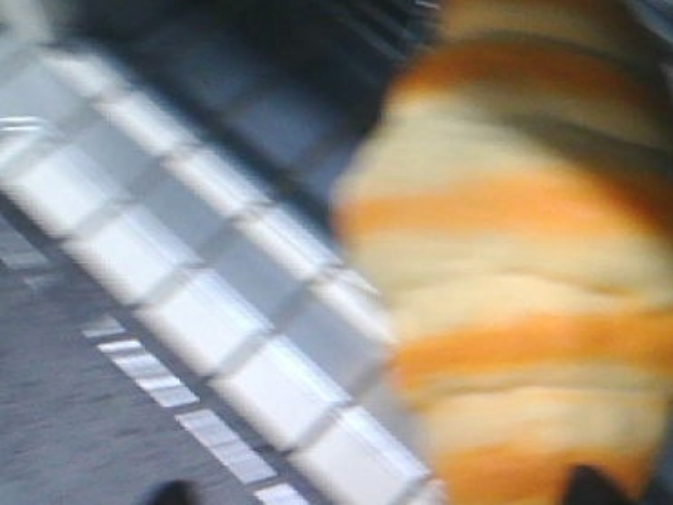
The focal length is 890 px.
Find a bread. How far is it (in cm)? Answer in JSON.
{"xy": [532, 215], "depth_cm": 16.5}
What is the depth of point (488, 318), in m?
0.17
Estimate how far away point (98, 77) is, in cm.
26.2
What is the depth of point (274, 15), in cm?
28.8
